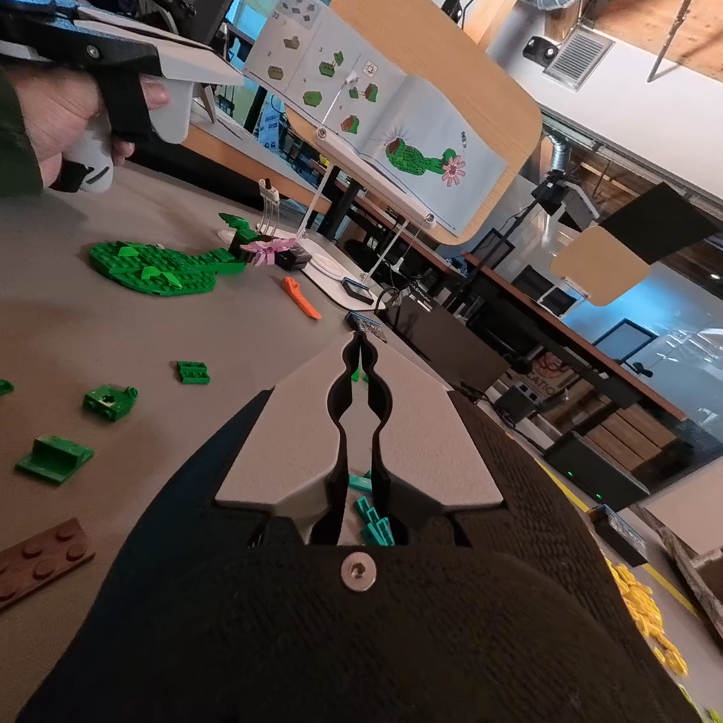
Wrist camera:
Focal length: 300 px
Please identify which of the brown plate at column 39, row 559 and the pink flower at column 270, row 248 is nearest the camera. brown plate
Find the depth of the orange brick separator at column 301, row 297. Report lengths in inches. Digits only. 14.6
What's the length of the vector from the green lego build at column 156, row 266 to the pink flower at column 270, row 248, in inches? Digits only. 4.3
which is nearer, the green lego build at column 156, row 266 or the spot at column 88, row 65 spot at column 88, row 65
Between the brown plate at column 39, row 559 and the orange brick separator at column 301, row 297, what's the distance, in inches? Digits only. 12.2
Pick the nearer of the spot at column 22, row 28 and the spot at column 338, row 38. spot at column 22, row 28
From the camera, how far is the spot at column 421, row 147, in inches? Digits only. 16.9
How much distance separates the camera from the spot at column 474, row 314, in inches? Digits only. 90.5
